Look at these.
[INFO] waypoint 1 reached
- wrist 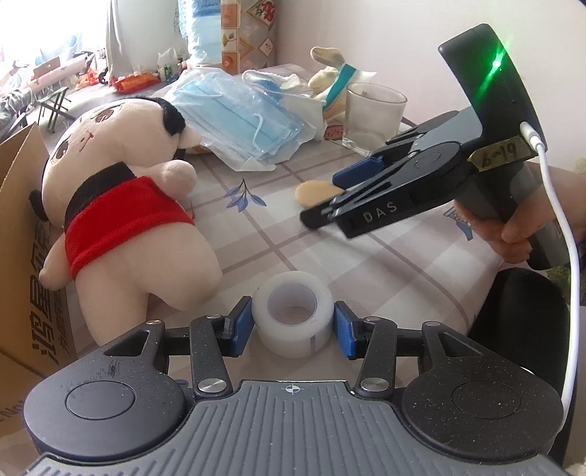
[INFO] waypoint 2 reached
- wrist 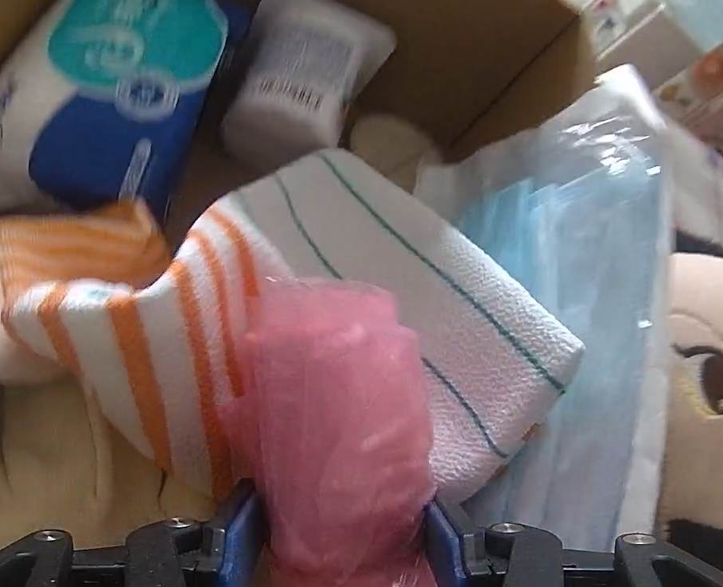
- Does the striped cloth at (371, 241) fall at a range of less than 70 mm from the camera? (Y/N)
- N
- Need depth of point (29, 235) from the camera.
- The depth of point (29, 235) is 140 mm.
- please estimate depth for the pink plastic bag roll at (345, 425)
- The range from the camera to the pink plastic bag roll at (345, 425) is 120 mm.
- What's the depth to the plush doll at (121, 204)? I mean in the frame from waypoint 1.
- The z-distance from the camera to the plush doll at (121, 204) is 136 mm.
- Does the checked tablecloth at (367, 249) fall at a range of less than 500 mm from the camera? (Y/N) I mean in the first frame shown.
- Y
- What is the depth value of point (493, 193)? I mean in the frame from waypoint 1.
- The distance between the lens and point (493, 193) is 137 mm.
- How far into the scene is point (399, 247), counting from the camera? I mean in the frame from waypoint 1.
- The scene depth at point (399, 247) is 210 mm.
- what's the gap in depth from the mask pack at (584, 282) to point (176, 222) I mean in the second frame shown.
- Relative to the mask pack at (584, 282), point (176, 222) is further back by 54 mm.
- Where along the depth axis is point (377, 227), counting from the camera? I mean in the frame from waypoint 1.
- Relative to the camera, point (377, 227) sits at a depth of 153 mm.
